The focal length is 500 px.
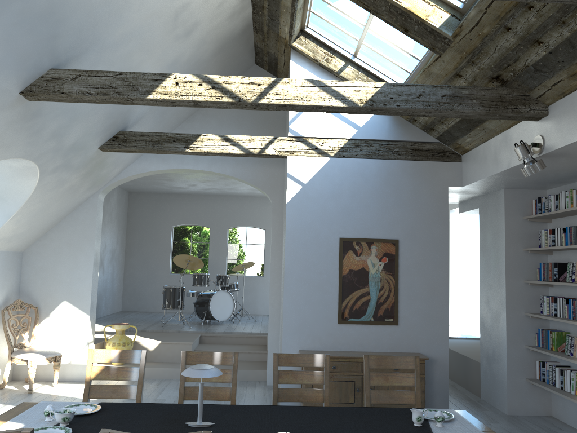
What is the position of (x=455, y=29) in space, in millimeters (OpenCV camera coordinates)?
(1431, -1610, 4295)

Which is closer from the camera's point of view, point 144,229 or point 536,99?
point 536,99

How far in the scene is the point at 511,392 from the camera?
19.9 feet

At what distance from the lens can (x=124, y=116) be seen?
5.98 metres

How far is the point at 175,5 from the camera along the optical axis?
15.7 ft

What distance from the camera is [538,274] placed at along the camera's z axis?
6.10 m

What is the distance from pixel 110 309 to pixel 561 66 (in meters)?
10.3

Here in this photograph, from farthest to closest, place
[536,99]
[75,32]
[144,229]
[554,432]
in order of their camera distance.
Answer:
[144,229] → [554,432] → [536,99] → [75,32]

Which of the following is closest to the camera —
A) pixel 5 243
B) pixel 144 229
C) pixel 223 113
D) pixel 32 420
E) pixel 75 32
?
pixel 32 420

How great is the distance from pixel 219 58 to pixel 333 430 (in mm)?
5029

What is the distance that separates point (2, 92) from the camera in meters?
4.06

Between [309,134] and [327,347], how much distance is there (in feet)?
8.65

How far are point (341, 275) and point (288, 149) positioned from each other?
170 cm

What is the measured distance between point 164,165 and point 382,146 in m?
3.25

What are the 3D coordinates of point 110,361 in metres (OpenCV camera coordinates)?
(-1.44, 1.17, 4.05)

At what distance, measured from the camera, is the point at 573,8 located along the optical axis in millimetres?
3284

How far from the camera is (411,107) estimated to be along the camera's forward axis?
434cm

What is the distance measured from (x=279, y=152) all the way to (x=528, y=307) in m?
3.64

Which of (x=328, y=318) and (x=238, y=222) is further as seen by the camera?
(x=238, y=222)

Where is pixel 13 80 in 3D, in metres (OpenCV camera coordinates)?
(-2.22, -1.10, 4.04)

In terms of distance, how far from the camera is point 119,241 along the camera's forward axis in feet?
39.0

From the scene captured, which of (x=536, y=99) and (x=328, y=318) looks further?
(x=328, y=318)

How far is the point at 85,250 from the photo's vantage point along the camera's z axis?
287 inches
